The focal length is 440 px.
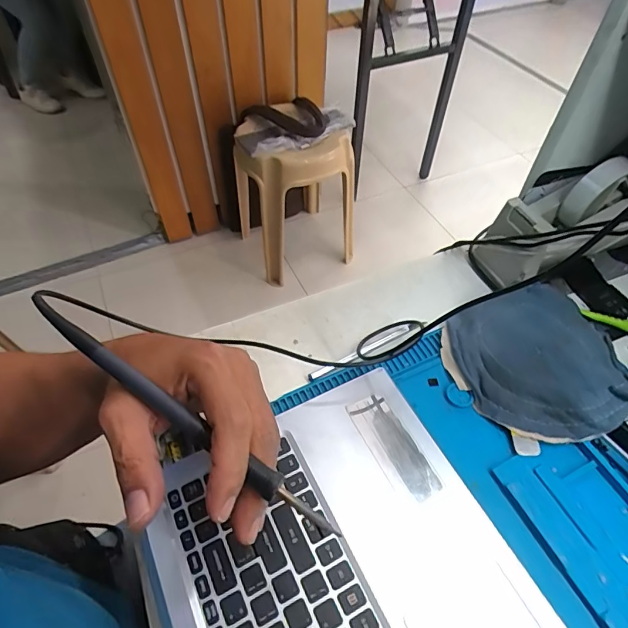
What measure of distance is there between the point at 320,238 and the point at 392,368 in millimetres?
1232

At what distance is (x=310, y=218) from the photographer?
1.612 metres

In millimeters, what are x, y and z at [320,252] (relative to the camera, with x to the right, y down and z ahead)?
(25, -229, 1627)

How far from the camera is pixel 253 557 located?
1.022 ft

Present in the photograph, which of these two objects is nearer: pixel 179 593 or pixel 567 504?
pixel 179 593

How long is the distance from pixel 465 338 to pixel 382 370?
0.294ft

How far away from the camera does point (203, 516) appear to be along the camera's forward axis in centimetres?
32.9

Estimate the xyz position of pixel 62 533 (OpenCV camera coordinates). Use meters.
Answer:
(-0.276, 0.241, 0.482)

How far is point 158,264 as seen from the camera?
1.603 m

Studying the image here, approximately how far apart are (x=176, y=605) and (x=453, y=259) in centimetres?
41.7

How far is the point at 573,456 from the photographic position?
363 mm

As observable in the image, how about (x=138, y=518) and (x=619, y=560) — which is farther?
(x=619, y=560)

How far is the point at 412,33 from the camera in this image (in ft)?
6.790

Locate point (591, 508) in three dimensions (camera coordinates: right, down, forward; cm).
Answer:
(21.5, 15.0, 34.0)

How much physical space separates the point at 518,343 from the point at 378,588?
24.0 centimetres

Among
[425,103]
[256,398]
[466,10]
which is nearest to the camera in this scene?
[256,398]

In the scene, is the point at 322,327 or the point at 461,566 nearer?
the point at 461,566

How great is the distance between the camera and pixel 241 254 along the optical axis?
164.7 cm

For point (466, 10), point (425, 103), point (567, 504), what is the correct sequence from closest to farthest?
point (567, 504) → point (466, 10) → point (425, 103)

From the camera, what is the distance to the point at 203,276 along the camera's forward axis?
1.682 metres

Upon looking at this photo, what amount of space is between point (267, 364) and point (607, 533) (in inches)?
11.85

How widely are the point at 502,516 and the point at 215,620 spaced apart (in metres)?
0.219

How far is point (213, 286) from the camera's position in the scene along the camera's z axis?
5.586ft
